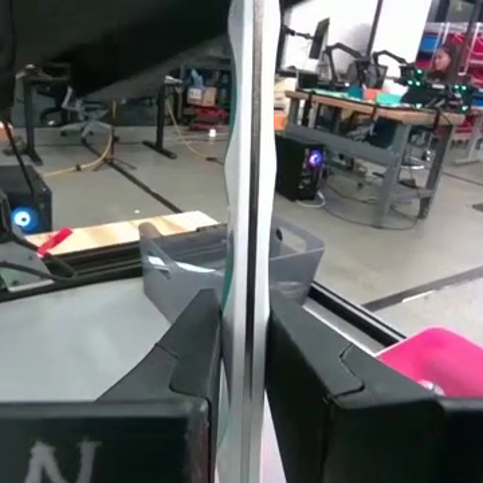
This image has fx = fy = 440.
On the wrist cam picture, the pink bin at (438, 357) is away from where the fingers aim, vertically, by 7.3 inches down.
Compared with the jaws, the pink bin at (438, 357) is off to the right.
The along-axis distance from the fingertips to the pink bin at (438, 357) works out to 9.2 inches.
